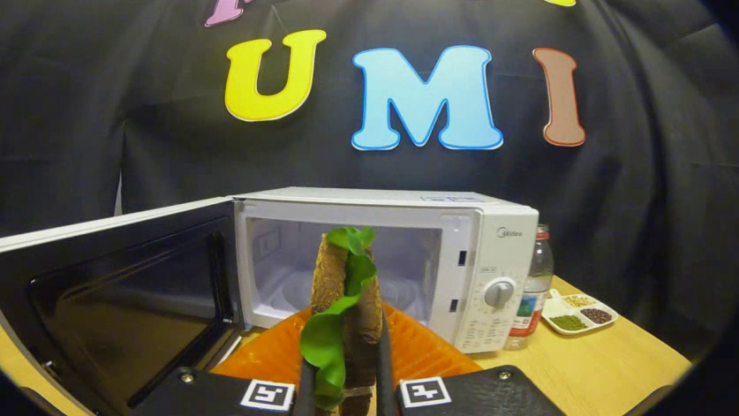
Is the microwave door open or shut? The microwave door is open.
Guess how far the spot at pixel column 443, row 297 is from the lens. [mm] 353 mm.
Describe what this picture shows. A gripper with orange fingers holds a sandwich-like item with a green leaf in front of a white microwave, with colourful letters on a black backdrop behind.
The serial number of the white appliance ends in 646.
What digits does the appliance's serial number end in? It ends in 646.
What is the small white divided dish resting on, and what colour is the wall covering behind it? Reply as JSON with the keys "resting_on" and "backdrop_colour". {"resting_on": "table", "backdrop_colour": "black"}
